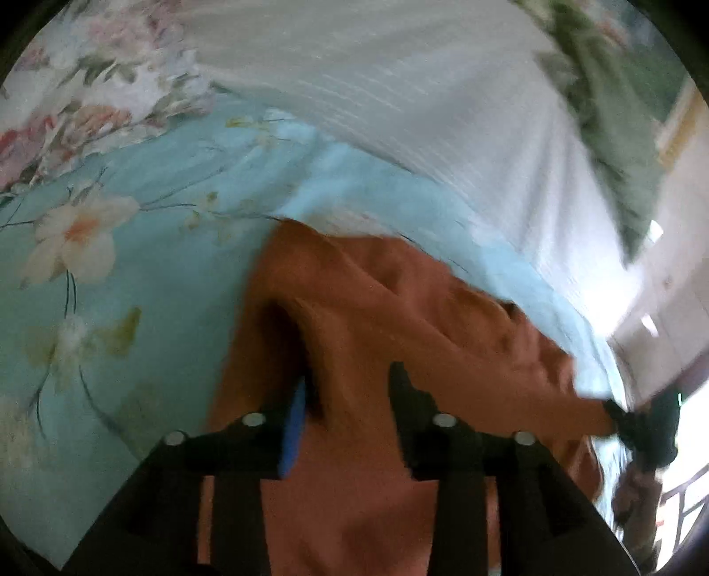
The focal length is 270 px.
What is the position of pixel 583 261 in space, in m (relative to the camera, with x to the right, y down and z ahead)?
(0.531, -0.079, 0.446)

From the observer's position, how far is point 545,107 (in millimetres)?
241

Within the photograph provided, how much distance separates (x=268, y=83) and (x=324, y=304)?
309 millimetres

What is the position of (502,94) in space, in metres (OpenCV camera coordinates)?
(0.204, -0.269, 0.246)

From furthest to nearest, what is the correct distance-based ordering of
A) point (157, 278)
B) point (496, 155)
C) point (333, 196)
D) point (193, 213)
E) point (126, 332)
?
point (496, 155)
point (333, 196)
point (193, 213)
point (157, 278)
point (126, 332)

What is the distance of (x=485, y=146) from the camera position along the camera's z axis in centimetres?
31.0

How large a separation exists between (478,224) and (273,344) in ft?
1.200

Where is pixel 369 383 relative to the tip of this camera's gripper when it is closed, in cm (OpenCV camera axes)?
(1.2, 1.6, 2.6)

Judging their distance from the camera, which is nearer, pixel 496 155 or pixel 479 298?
pixel 479 298

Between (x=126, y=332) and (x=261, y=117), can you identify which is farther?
(x=261, y=117)

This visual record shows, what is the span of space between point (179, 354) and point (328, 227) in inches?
6.26

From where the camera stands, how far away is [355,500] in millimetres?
121

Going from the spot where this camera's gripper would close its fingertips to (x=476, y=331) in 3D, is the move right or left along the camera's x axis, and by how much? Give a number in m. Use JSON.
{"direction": "right", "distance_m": 0.129}

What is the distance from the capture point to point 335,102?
28.5cm

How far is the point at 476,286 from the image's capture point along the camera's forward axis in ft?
1.012

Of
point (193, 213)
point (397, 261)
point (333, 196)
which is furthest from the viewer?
point (333, 196)

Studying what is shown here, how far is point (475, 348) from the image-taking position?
9.50 inches

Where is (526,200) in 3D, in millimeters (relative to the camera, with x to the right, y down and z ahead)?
(293, -159, 363)

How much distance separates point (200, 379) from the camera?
12.6 cm

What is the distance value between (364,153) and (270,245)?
221 millimetres

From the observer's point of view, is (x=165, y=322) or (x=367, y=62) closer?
(x=165, y=322)

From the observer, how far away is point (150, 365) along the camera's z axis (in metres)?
0.114

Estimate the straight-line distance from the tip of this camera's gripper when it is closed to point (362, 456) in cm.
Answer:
5.5

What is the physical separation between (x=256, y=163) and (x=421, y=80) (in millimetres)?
229

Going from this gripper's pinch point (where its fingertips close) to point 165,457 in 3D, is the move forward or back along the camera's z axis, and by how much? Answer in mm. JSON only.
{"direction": "back", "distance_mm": 74}

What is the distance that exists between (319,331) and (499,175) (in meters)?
0.371

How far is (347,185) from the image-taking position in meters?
0.275
